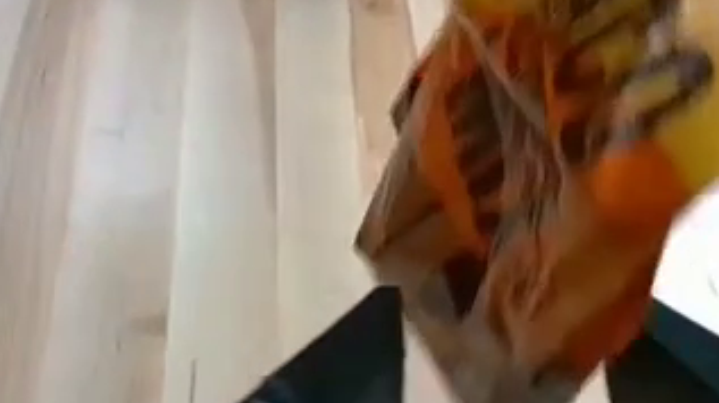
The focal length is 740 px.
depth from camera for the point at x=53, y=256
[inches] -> I'd say 12.8 in.
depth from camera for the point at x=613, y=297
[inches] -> I'd say 3.1 in.
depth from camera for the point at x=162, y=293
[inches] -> I'd say 12.9 in.
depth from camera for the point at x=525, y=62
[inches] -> I'd say 3.4 in.
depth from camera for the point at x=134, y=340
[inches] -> I'd say 12.3 in.
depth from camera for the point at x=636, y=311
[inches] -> I'd say 3.2 in.
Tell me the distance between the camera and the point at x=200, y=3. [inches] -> Its depth is about 17.0 in.
